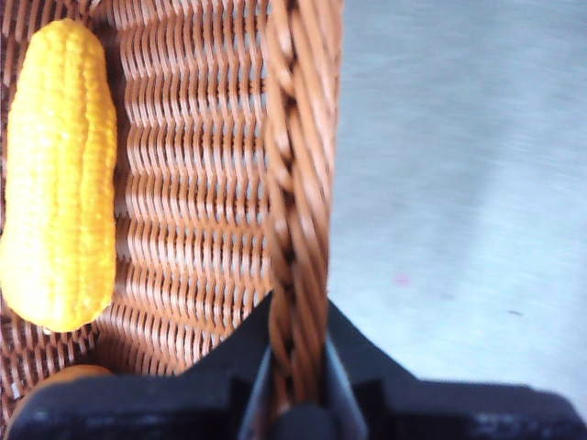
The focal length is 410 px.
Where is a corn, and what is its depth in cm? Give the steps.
Pixel: (58, 252)
Opposite edges: (57, 330), (59, 21)
Size in the image = √((59 - 57)² + (330 - 21)²) = 309 px
Actual size ≈ 14.6 cm
Distance = focal length × actual size / size in the image = 410 × 14.6 / 309 = 19.4 cm
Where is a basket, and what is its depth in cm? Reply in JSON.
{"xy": [225, 84], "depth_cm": 18.0}
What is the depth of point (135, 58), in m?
0.204
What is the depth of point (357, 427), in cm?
6.4
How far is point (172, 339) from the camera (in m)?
0.197
